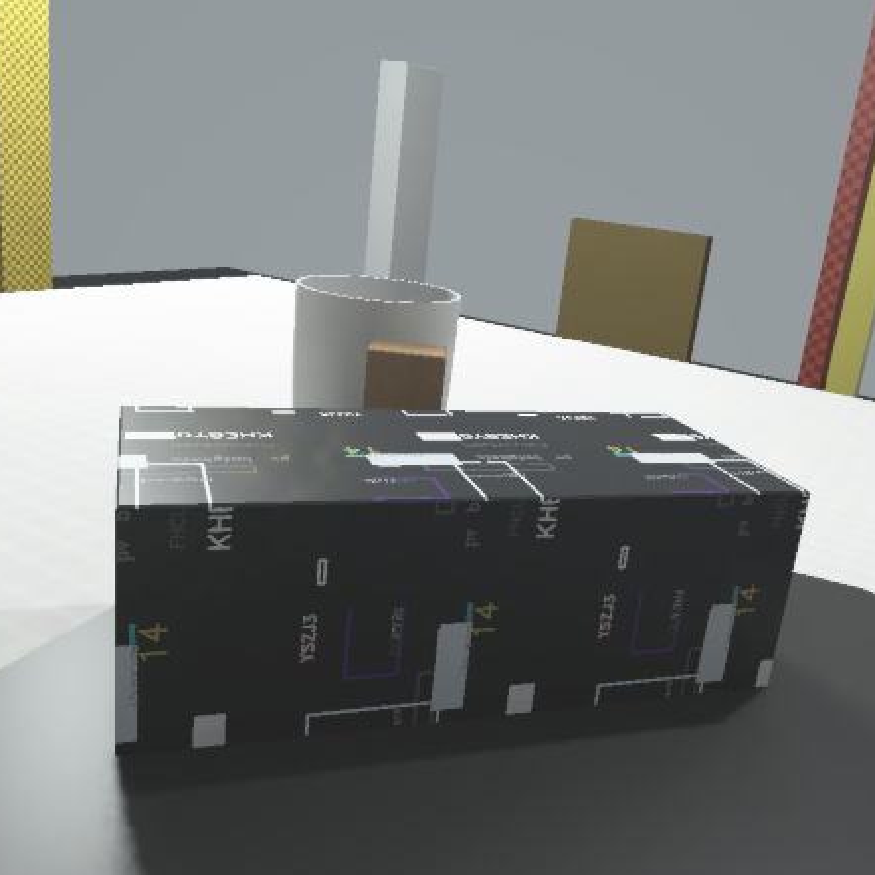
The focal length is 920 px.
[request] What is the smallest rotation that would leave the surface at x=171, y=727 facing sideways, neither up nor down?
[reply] 0°
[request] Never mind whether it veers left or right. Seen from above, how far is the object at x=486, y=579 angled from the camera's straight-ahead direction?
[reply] 71°
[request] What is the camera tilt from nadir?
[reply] 73°
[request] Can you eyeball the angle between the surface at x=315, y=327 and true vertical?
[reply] 0°
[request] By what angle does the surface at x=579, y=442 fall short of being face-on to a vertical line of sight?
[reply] 0°
